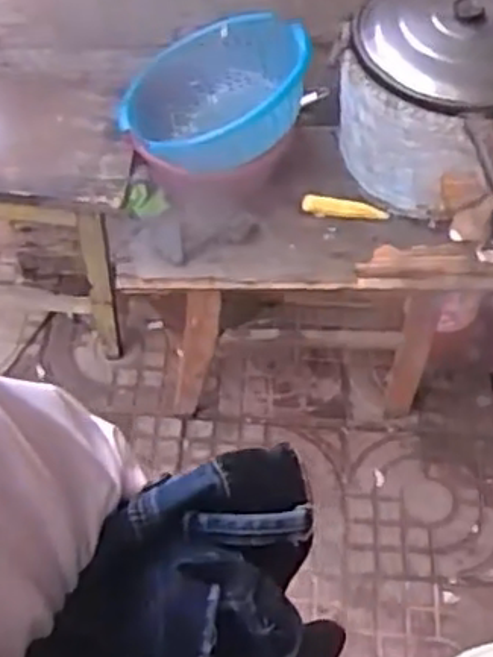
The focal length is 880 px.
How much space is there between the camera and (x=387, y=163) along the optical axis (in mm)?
1396

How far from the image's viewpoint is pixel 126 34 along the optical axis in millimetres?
1574

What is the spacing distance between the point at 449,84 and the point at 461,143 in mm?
87

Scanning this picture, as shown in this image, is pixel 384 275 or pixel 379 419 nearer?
pixel 384 275

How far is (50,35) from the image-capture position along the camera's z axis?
1571 millimetres

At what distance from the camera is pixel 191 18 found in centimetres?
156.0

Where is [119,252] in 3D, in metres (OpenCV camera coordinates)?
(-0.199, -0.118, 1.374)

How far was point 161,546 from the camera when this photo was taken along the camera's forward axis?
0.367 m

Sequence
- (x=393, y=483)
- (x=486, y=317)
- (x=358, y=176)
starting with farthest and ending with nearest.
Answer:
1. (x=486, y=317)
2. (x=393, y=483)
3. (x=358, y=176)

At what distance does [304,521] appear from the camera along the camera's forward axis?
0.378 m

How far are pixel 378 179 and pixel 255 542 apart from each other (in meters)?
1.141

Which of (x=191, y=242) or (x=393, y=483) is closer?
(x=191, y=242)

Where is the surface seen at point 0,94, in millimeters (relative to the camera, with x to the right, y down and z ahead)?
(-413, -392, 1488)

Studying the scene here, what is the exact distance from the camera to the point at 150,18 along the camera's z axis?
5.124 feet

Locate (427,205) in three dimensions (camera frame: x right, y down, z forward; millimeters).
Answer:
(291, -197, 1429)

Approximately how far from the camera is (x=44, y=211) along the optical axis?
145.1 centimetres

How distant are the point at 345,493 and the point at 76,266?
75.9cm

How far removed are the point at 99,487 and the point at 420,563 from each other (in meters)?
1.296

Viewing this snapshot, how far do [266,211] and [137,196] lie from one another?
0.229 m

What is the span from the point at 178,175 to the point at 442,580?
83.4cm

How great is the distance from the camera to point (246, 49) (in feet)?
4.782

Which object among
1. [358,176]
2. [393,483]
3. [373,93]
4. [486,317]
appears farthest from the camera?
[486,317]
